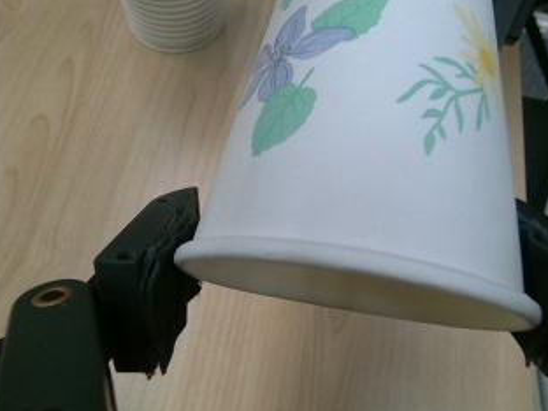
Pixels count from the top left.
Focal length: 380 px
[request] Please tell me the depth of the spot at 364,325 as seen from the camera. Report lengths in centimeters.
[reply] 23.1 cm
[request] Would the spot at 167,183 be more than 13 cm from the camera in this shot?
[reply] yes
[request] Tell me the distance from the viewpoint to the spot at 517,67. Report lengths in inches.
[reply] 12.4 in
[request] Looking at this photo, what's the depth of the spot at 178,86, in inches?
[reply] 11.1 in
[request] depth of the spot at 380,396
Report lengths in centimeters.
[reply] 21.7 cm
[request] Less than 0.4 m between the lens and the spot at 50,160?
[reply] yes
